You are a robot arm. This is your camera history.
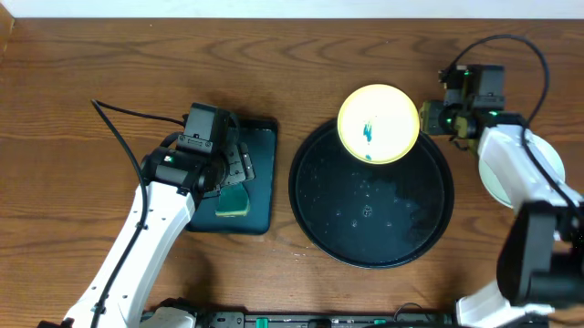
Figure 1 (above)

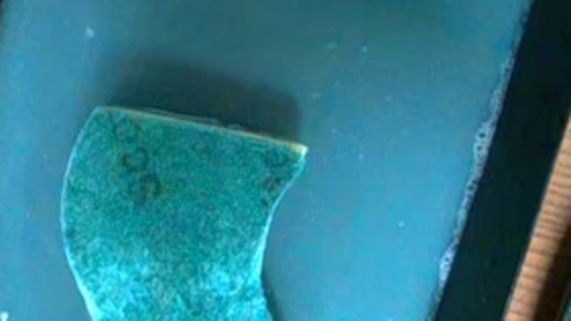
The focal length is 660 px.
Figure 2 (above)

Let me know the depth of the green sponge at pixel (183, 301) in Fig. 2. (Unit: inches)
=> 8 inches
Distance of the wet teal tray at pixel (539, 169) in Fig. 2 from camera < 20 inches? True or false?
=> True
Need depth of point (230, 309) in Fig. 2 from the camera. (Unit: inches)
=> 8 inches
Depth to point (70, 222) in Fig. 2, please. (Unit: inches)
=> 8 inches
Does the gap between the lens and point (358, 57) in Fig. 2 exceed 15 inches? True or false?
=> False
